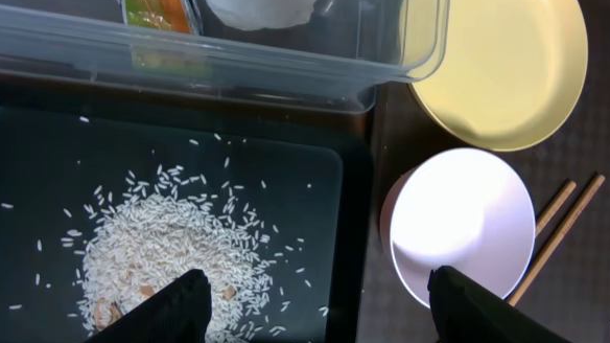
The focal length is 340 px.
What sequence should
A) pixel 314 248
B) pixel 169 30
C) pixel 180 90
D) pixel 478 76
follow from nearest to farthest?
pixel 169 30 < pixel 180 90 < pixel 314 248 < pixel 478 76

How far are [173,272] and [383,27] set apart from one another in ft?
0.804

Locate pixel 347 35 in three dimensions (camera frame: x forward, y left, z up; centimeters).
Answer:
(27.1, -3.4, 11.0)

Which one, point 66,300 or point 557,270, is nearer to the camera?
point 66,300

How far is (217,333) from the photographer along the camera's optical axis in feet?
0.820

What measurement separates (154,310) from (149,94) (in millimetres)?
201

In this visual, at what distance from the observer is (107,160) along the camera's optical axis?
0.235m

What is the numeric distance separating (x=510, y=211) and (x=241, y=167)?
0.692 ft

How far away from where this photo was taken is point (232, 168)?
0.252 meters

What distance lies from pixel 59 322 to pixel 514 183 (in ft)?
1.092

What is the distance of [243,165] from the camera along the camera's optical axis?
25.4cm

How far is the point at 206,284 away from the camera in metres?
0.097

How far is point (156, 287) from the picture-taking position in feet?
0.778

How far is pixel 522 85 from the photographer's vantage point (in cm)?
30.1

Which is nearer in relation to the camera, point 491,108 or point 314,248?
point 314,248

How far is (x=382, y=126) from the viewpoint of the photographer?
274mm

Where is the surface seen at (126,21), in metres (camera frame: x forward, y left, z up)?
(0.219, 0.115, 0.097)

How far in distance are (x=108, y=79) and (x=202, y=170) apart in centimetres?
8.7

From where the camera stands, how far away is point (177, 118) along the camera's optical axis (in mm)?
240

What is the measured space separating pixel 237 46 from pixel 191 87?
0.104 metres

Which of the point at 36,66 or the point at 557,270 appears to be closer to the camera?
the point at 36,66

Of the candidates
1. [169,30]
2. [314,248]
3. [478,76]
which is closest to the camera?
[169,30]

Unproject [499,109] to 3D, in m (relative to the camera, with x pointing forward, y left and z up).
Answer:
(0.296, -0.175, 0.056)
